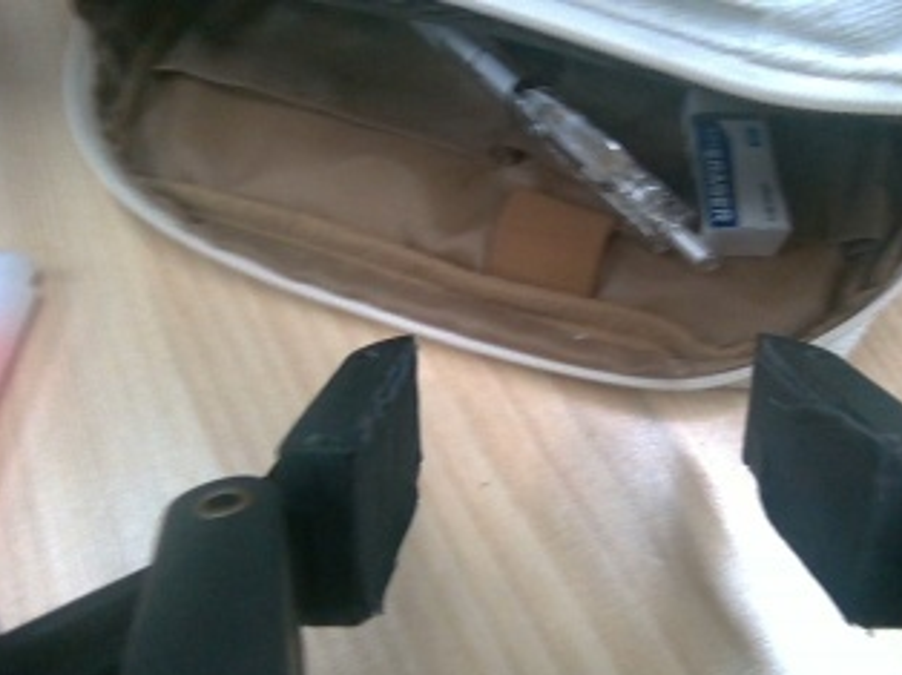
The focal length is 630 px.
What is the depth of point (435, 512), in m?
0.132
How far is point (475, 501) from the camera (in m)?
0.132
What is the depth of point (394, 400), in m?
0.082
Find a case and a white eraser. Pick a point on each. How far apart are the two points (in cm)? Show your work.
Case: at (303, 168), depth ≈ 16.3 cm
White eraser: at (736, 179), depth ≈ 13.7 cm
Difference across the image ≈ 10.6 cm
Depth difference = 16.3 - 13.7 = 2.6 cm
Straight-line distance = √(difference across the image² + depth difference²) = √(10.6² + 2.6²) = 10.9 cm
